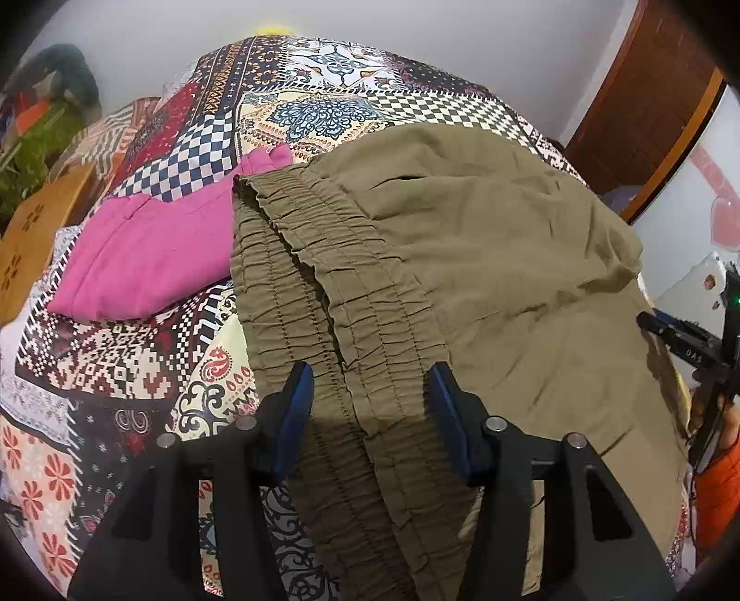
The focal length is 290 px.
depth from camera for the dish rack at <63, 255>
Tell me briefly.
I don't see any dish rack in this image.
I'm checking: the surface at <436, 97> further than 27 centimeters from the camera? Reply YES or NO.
YES.
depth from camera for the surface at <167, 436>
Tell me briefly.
From the lens, the surface at <167, 436> is about 6.0 centimeters away.
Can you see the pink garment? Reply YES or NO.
YES.
